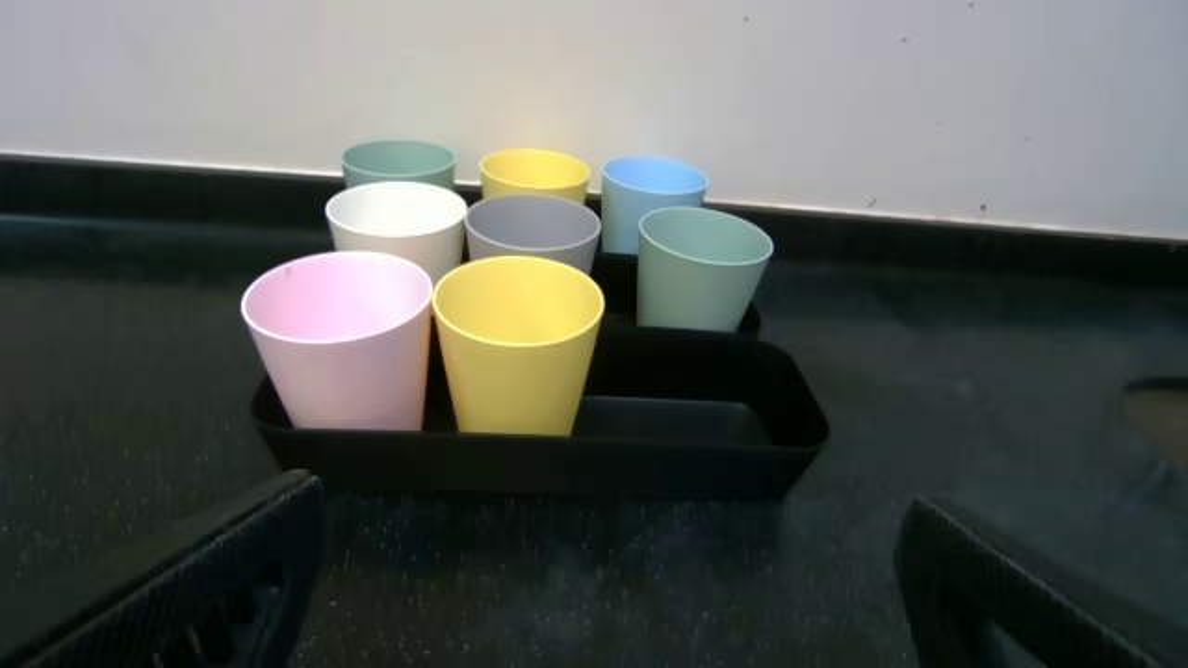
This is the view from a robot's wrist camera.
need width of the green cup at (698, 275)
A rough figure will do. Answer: roughly 0.07 m
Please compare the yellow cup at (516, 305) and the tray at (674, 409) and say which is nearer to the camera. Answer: the yellow cup
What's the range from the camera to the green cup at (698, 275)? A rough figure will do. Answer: roughly 0.32 m
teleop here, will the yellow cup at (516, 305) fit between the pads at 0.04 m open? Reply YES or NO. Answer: NO
